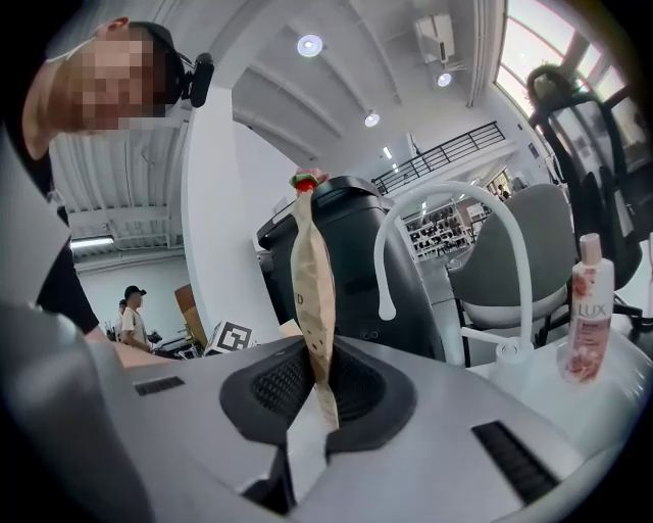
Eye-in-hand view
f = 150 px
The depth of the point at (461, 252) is 4.109 m.
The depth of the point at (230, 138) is 0.644 m.
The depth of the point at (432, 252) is 5.095 m.
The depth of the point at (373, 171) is 5.677 m.
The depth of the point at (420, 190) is 0.173 m.
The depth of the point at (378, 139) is 4.683 m.
